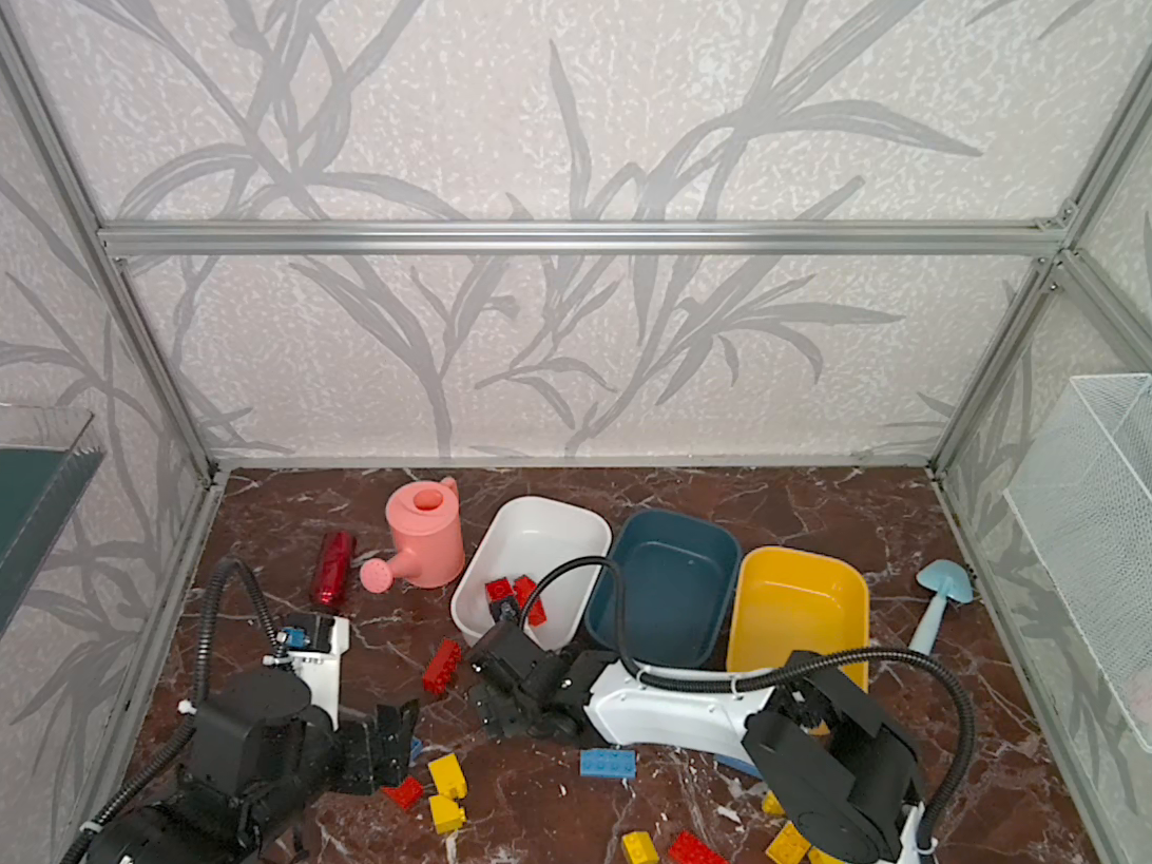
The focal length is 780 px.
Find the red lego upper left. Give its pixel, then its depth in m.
(437, 678), 0.965 m
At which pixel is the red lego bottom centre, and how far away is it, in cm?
(692, 853), 83.2 cm
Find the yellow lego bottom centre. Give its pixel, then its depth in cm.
(641, 853), 82.9 cm
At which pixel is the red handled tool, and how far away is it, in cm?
(333, 565), 106.3 cm
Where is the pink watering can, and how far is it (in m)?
(423, 517), 1.016 m
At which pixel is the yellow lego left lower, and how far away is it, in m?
(448, 818), 0.860 m
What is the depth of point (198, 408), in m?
1.18
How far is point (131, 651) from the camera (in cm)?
107.2
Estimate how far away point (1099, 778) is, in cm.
94.3
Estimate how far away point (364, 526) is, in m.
1.16
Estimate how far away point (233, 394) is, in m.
1.16
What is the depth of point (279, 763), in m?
0.51
